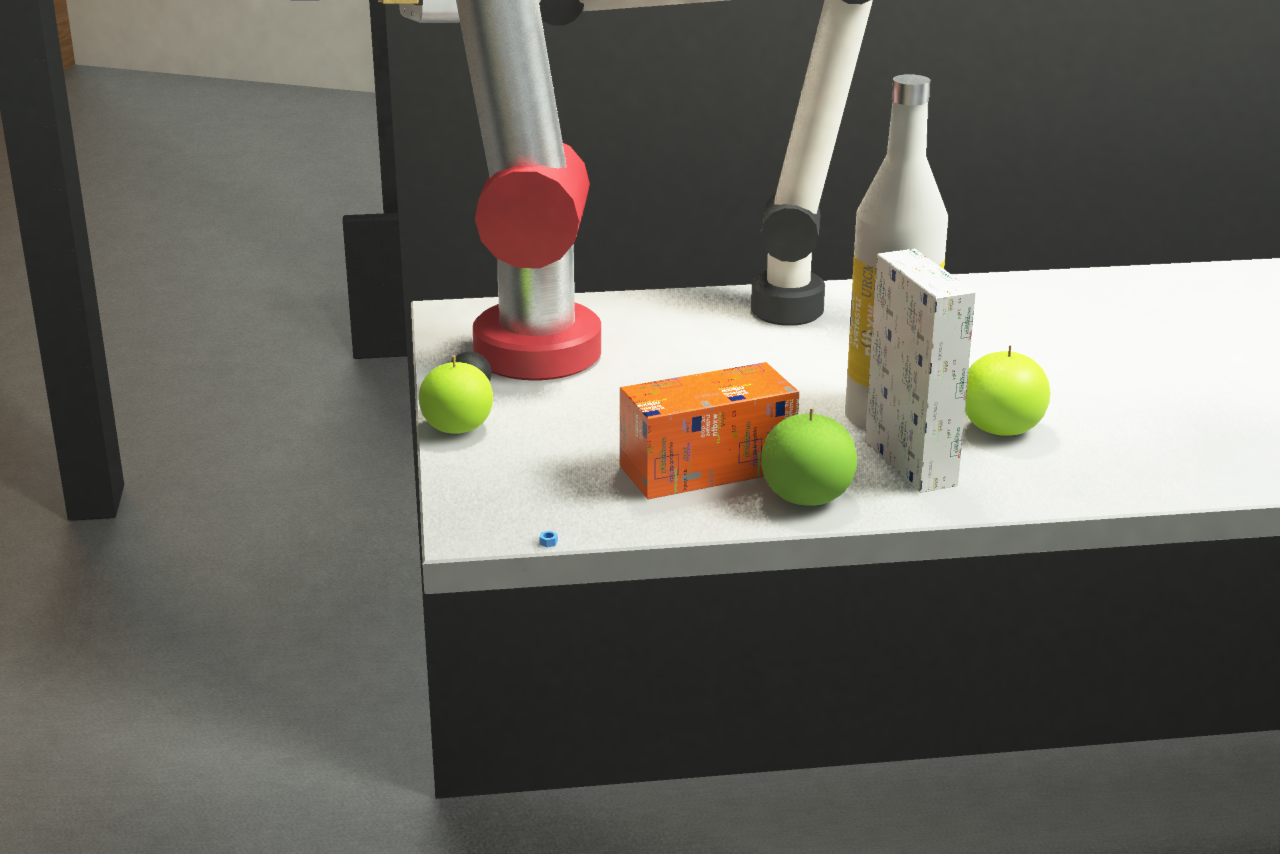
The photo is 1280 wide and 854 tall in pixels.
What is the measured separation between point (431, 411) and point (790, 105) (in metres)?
0.730

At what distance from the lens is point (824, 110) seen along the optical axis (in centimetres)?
166.5

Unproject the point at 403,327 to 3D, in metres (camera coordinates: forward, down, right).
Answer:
(3.680, -0.204, -0.486)

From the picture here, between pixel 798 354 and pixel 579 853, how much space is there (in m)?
0.918

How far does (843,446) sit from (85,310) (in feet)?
6.171

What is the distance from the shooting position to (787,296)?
173.8 centimetres

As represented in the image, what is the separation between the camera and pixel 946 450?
4.732 ft

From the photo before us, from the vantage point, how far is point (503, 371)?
1.642m

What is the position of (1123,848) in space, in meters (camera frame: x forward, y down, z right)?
(2.338, 0.550, 0.631)

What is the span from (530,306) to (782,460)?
343 mm

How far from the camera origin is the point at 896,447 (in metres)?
1.479

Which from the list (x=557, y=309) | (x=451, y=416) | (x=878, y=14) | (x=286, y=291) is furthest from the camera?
(x=286, y=291)

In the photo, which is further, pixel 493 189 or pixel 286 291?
pixel 286 291

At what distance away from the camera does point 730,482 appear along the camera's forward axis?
57.70 inches

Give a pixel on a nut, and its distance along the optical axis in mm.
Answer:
(548, 539), 1372 mm

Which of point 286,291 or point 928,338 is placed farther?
point 286,291

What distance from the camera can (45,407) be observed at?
11.479 ft

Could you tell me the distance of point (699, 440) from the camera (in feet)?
4.712
